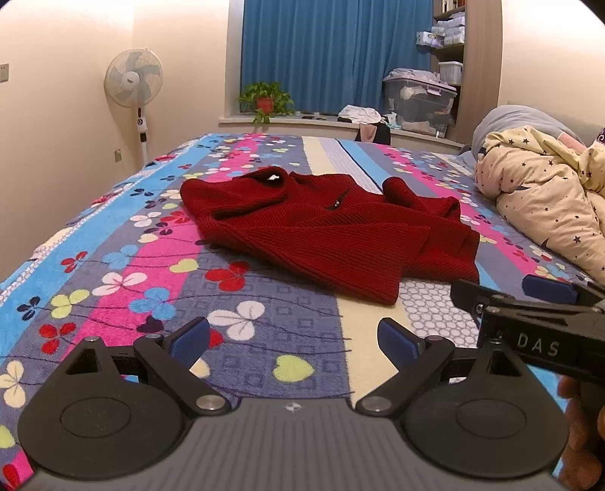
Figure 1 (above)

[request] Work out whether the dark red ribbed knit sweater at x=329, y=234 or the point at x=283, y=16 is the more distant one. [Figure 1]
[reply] The more distant is the point at x=283, y=16.
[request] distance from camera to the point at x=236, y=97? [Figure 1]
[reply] I'd say 2.16 m.
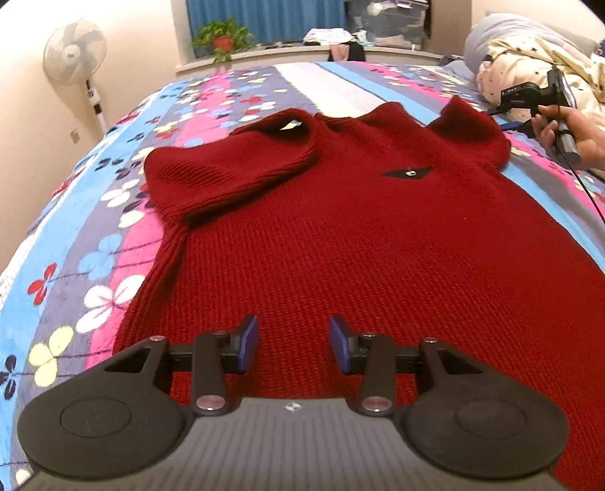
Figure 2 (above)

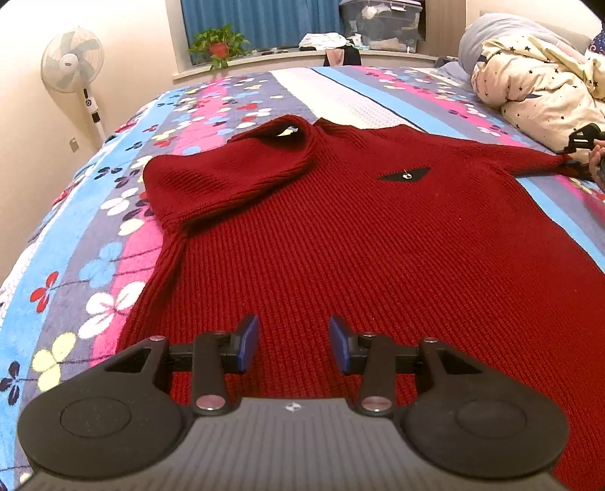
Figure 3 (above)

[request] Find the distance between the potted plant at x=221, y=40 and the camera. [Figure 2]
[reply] Estimated at 1.52 m.
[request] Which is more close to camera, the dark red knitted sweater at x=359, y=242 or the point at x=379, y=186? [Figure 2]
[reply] The dark red knitted sweater at x=359, y=242 is closest.
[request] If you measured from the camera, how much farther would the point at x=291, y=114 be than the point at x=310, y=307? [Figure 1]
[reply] 1.85 m farther.
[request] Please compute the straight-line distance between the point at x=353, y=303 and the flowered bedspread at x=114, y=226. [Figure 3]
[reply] Somewhere around 0.33 m.
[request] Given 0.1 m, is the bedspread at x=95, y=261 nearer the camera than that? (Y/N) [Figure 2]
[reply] N
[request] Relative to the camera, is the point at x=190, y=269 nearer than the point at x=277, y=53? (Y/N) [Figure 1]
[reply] Y
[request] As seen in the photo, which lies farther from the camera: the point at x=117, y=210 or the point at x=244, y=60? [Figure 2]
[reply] The point at x=244, y=60 is farther.
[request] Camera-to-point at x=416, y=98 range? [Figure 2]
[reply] Its depth is about 0.70 m.
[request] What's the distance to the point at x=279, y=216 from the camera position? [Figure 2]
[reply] Looks like 0.28 m.
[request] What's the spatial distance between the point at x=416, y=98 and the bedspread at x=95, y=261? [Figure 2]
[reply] It's about 0.87 m.
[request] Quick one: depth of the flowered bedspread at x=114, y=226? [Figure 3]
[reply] Its depth is about 0.33 m.
